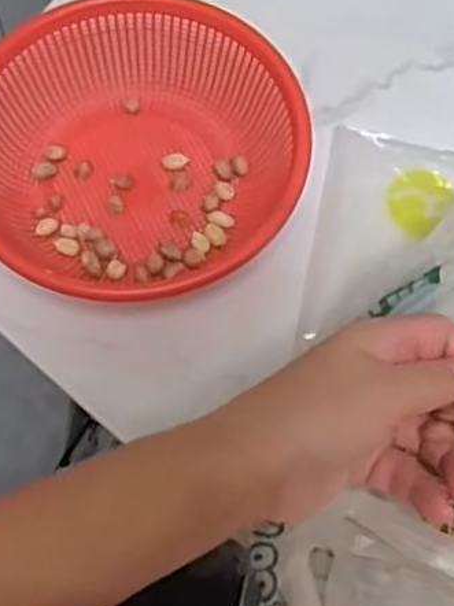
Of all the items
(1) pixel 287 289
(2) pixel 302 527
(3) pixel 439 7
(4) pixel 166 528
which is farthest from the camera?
(3) pixel 439 7

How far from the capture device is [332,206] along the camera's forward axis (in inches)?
18.00

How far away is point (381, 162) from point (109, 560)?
0.869ft

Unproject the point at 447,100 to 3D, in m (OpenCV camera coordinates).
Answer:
(0.130, -0.120, 0.489)

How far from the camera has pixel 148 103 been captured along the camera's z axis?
0.477 meters

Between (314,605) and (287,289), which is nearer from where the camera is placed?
(314,605)

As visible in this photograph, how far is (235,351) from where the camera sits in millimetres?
433

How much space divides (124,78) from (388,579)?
30.1 centimetres

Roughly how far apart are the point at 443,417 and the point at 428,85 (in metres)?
0.226

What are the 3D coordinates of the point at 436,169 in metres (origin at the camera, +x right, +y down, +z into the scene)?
(0.116, -0.075, 0.462)

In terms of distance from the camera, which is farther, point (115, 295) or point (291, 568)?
point (115, 295)

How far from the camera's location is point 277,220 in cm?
39.5

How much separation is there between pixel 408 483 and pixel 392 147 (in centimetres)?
20.7

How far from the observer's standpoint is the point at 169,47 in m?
0.467

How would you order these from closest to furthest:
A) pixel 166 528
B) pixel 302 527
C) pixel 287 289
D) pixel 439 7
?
pixel 166 528 → pixel 302 527 → pixel 287 289 → pixel 439 7

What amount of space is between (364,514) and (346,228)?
15.3 cm

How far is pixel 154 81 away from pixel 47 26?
0.232ft

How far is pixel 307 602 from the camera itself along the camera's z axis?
0.339 metres

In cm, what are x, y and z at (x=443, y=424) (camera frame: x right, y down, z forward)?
(9.2, 5.1, 36.0)

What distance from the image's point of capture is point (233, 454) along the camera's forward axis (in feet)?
1.013

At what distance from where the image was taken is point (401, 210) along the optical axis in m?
0.449

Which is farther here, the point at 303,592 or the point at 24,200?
the point at 24,200

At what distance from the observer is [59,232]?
0.443 m
